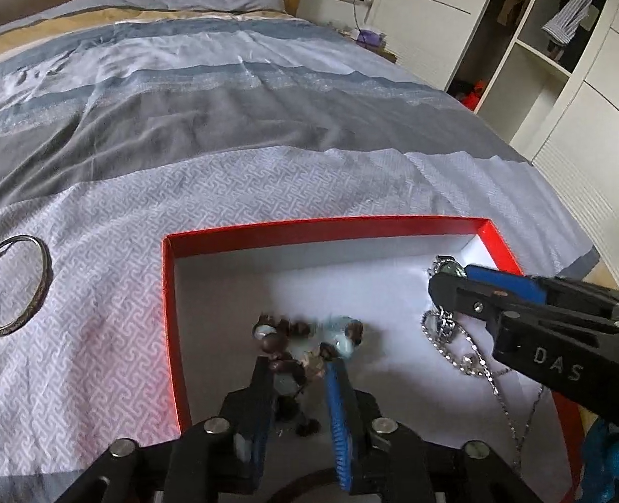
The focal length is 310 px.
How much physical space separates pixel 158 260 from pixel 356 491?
0.467 ft

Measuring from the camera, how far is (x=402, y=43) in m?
1.353

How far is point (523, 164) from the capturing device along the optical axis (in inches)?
16.06

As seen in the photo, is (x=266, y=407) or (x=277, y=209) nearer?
(x=266, y=407)

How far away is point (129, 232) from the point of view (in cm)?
15.7

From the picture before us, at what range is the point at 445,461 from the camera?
0.060 meters

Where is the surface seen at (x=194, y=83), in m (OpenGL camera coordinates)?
(-0.132, 0.203, -0.309)

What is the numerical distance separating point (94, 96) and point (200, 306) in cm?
31.9

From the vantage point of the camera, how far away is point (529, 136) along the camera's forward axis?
1.287 meters

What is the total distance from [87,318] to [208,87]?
28.7cm

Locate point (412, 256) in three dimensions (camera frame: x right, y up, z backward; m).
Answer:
(0.065, -0.002, -0.189)

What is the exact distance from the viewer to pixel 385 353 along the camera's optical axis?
15.0cm

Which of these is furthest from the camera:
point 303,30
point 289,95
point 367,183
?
point 303,30

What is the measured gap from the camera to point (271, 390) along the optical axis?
88 mm

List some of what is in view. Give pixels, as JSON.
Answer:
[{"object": "beaded bracelet", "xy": [306, 336]}]

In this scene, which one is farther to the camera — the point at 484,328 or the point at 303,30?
the point at 303,30

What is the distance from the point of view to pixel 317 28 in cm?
82.1

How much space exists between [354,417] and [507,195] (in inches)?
13.21
